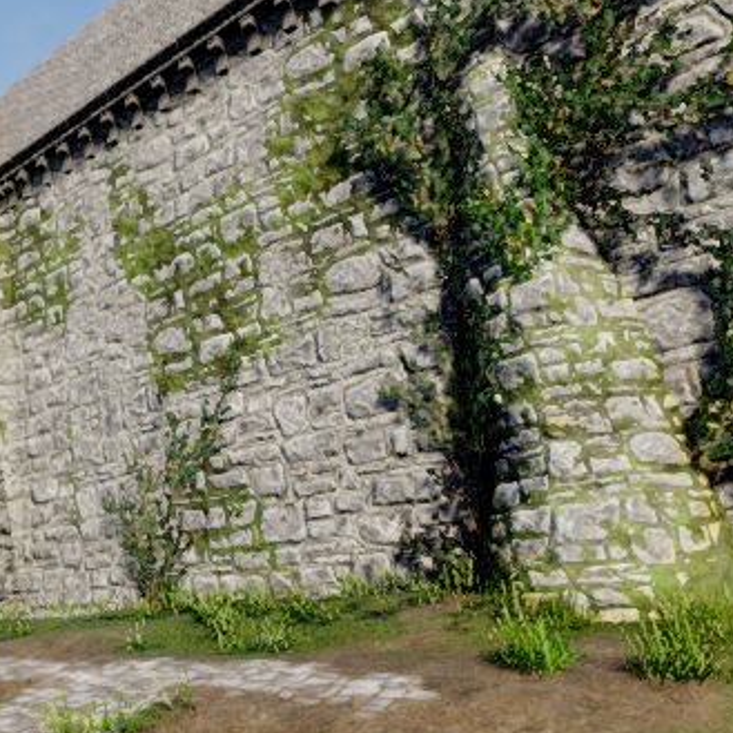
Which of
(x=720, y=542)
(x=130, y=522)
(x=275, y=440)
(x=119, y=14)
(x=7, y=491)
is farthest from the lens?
(x=7, y=491)

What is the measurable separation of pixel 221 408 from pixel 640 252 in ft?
28.7

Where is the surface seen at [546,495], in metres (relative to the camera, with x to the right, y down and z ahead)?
(2.43, 1.77, 10.88)

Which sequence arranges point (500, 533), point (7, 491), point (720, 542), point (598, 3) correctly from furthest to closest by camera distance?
1. point (7, 491)
2. point (598, 3)
3. point (500, 533)
4. point (720, 542)

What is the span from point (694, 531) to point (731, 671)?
9.53ft

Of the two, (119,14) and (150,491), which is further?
(119,14)

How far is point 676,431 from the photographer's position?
11169mm

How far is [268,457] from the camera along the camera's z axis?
48.7ft

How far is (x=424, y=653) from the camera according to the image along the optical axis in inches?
374

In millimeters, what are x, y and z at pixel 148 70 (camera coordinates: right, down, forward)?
(-5607, -7618, 17065)

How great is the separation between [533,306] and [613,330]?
1.16 meters

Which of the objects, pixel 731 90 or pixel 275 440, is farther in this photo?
pixel 275 440

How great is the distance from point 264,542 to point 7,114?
1547 centimetres

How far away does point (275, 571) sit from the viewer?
14571 mm

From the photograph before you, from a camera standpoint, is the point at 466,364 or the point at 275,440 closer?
the point at 466,364

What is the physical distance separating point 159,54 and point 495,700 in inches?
621

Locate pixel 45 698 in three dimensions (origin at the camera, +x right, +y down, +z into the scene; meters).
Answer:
(-4.31, 4.41, 9.29)

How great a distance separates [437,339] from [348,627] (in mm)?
5041

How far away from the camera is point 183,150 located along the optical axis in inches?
661

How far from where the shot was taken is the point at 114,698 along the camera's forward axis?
8875 mm

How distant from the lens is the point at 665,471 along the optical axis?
1079cm

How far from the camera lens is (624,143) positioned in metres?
11.9

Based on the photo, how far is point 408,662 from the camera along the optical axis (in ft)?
29.8
